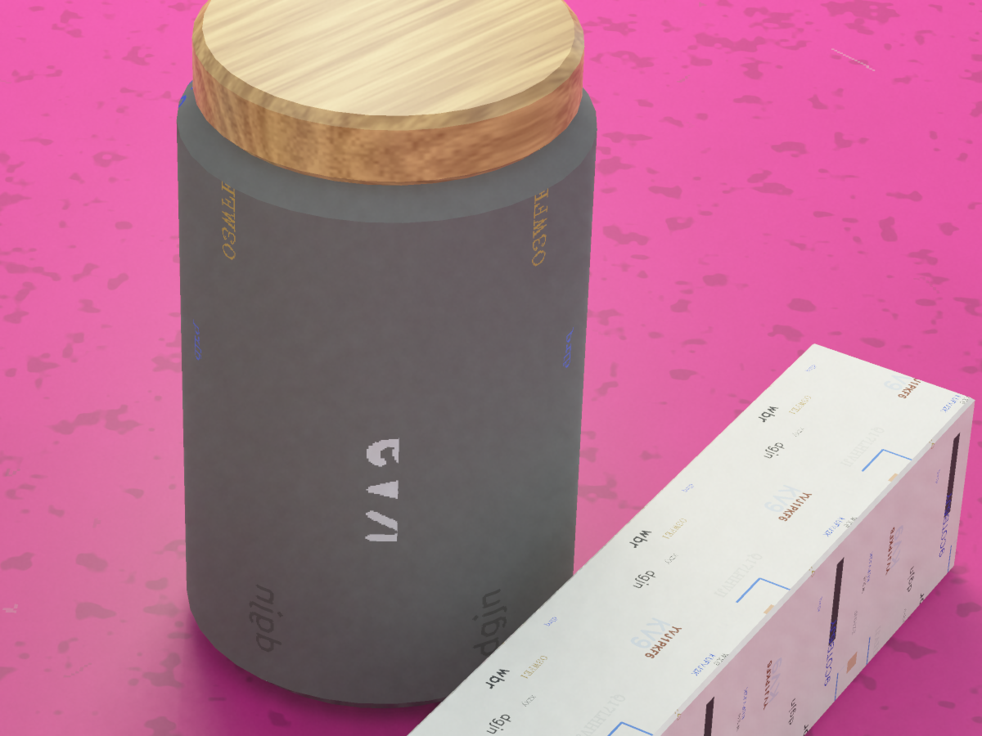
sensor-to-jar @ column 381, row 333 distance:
67 centimeters
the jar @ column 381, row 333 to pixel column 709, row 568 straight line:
8 centimeters
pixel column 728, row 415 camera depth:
82 centimeters
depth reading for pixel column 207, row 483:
71 centimeters
